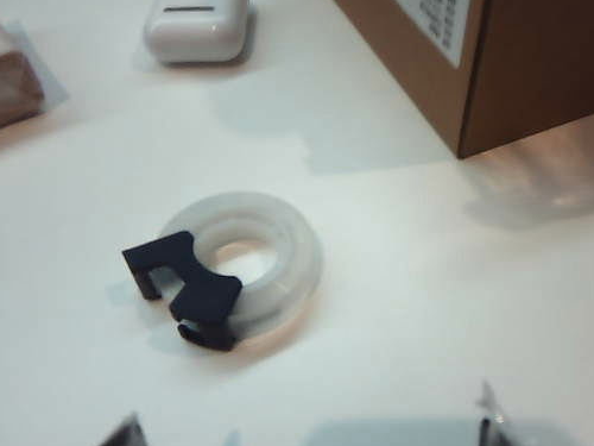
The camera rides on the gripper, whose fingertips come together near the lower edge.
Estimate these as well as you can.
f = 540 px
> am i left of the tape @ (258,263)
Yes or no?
No
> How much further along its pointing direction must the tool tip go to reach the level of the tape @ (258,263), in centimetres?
The approach depth from the fingertips to the tape @ (258,263) is about 8.6 cm.
